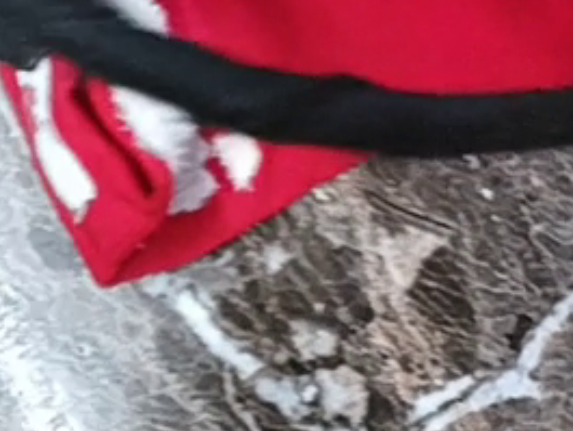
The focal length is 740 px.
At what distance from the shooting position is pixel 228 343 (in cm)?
16.2

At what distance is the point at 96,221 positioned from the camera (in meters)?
0.141

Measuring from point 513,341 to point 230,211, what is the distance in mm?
73

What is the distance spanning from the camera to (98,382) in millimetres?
160

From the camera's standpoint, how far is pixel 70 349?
16.0 cm

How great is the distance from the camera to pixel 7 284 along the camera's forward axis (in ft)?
0.524

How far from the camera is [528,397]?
6.56 inches

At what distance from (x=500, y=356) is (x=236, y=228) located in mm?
68

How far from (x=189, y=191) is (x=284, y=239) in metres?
0.025

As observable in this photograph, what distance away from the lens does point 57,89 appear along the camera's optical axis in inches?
5.52

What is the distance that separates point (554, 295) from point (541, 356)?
0.015m

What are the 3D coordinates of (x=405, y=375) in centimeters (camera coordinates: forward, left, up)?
(16.5, -2.7, -3.6)

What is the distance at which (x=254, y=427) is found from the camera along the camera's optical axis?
0.161 meters

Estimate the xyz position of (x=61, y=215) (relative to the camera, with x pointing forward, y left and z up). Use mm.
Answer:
(148, 46, 0)

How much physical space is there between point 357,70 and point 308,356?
6.5 centimetres

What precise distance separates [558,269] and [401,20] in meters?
0.069

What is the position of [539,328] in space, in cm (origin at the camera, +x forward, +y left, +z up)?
(16.8, -6.0, -2.6)

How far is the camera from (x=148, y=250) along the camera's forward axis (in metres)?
0.154
